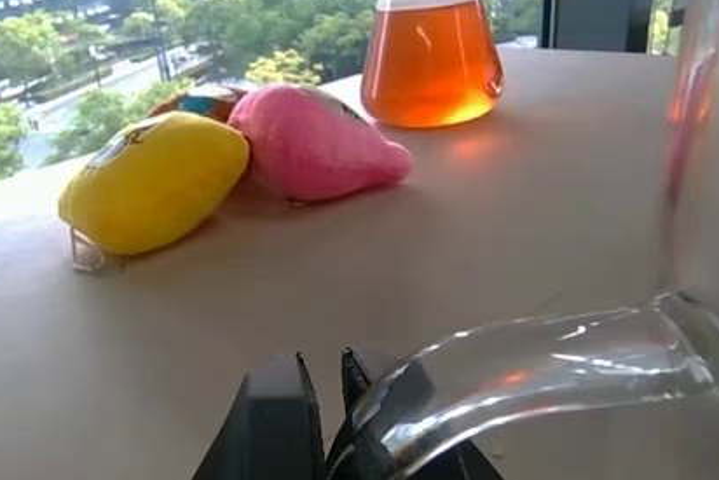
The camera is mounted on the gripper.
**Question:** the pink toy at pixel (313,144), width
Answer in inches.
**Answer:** 2.3 in

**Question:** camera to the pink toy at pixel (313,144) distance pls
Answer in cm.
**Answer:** 36.0 cm

